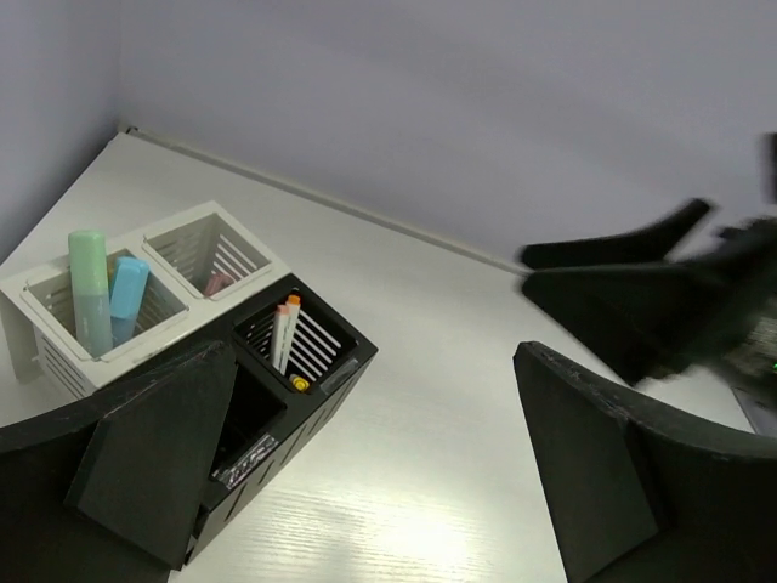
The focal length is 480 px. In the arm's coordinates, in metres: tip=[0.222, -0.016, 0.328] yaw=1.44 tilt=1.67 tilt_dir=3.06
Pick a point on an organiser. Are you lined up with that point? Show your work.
Organiser: at (200, 242)
Spot straight below the gripper: below the picture
Gap right in the picture ~ -0.098 m
Gap up in the picture ~ 0.265 m
Picture right, in the arm's axes = (cos(yaw), sin(yaw)) = (cos(1.44), sin(1.44)) = (0.130, 0.991)
Picture up, in the arm's axes = (-sin(yaw), cos(yaw)) = (-0.991, 0.130)
Move = gap right * picture right + gap up * picture up = -0.098 * (0.130, 0.991) + 0.265 * (-0.991, 0.130) = (-0.275, -0.063) m
New position = tip + move = (0.222, -0.016) + (-0.275, -0.063) = (-0.053, -0.079) m
Distance to move = sqrt((-0.275)**2 + (-0.063)**2) = 0.282 m
Lined up (within 0.02 m)? 0.282 >= 0.02, so no
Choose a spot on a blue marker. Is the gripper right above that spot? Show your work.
Blue marker: at (130, 273)
Spot straight below the gripper: below the picture
Gap right in the picture ~ -0.128 m
Gap up in the picture ~ 0.170 m
Picture right, in the arm's axes = (cos(yaw), sin(yaw)) = (cos(1.44), sin(1.44)) = (0.130, 0.991)
Picture up, in the arm's axes = (-sin(yaw), cos(yaw)) = (-0.991, 0.130)
Move = gap right * picture right + gap up * picture up = -0.128 * (0.130, 0.991) + 0.170 * (-0.991, 0.130) = (-0.185, -0.105) m
New position = tip + move = (0.222, -0.016) + (-0.185, -0.105) = (0.037, -0.121) m
Distance to move = sqrt((-0.185)**2 + (-0.105)**2) = 0.213 m
Lined up (within 0.02 m)? 0.213 >= 0.02, so no
